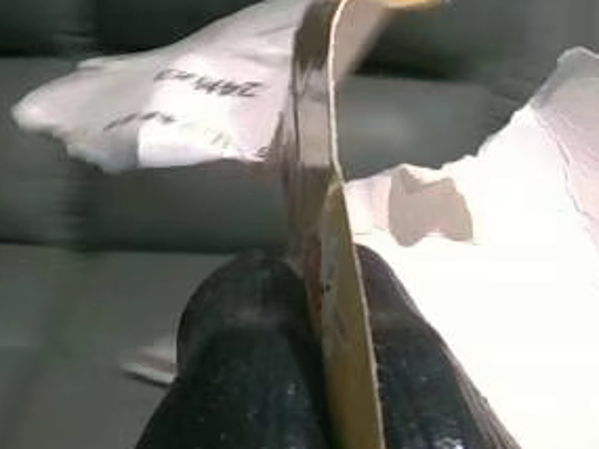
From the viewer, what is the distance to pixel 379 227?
5.66 inches

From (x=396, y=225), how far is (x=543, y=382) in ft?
0.11

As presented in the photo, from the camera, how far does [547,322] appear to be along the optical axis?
143 millimetres

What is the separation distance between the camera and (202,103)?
0.417 ft

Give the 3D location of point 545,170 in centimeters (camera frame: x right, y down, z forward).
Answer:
(4.4, -1.0, 15.8)

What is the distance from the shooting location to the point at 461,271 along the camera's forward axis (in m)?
0.14

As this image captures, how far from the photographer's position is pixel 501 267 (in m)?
0.15

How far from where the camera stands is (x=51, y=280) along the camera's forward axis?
93.1 centimetres

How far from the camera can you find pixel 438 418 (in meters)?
0.06

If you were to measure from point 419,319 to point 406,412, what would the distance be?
0.01 m

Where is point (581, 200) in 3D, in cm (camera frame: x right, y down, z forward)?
(4.9, -0.4, 15.6)

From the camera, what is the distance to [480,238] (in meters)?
0.15

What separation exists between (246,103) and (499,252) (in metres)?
0.05

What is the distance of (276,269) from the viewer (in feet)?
0.27

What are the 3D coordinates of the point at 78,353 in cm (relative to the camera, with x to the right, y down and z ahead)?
(-21.9, 12.8, 82.6)
